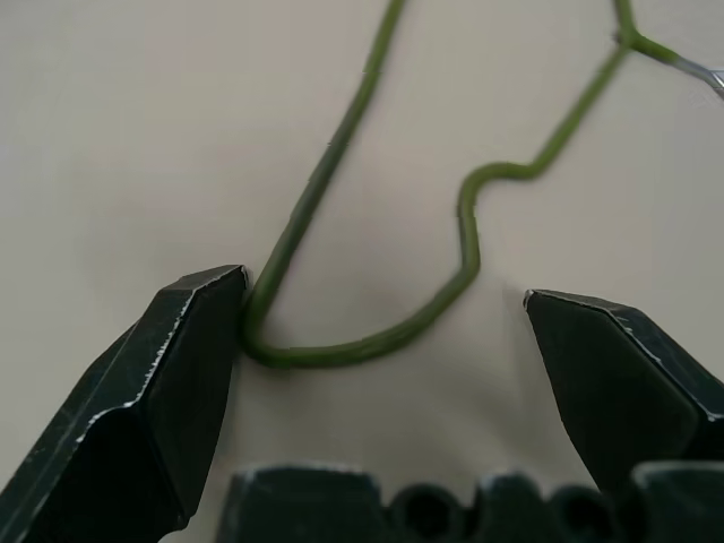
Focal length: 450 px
### What's the camera's distance to the surface at (136, 356)?
1) 1.5 centimetres
2) 6.1 centimetres
3) 3.8 centimetres
4) 2.4 centimetres
2

### Which sits closer to the camera, the surface at (321, 432) or the surface at (500, 187), in this frame?
1) the surface at (321, 432)
2) the surface at (500, 187)
1

### How much distance separates the camera from the surface at (666, 431)?
1) 3.1 centimetres
2) 6.1 centimetres
3) 11.7 centimetres
4) 1.6 centimetres
2

### The surface at (136, 356) is how far from the surface at (311, 386)?
1) 4.2 centimetres
2) 8.4 centimetres
3) 2.1 centimetres
4) 1.0 centimetres
1

### Say the depth of the surface at (273, 336).
1) 9.6 centimetres
2) 13.7 centimetres
3) 19.4 centimetres
4) 6.8 centimetres
1

### Measure the surface at (666, 431) to the surface at (273, 336), straight line.
1) 4.2 centimetres
2) 7.1 centimetres
2

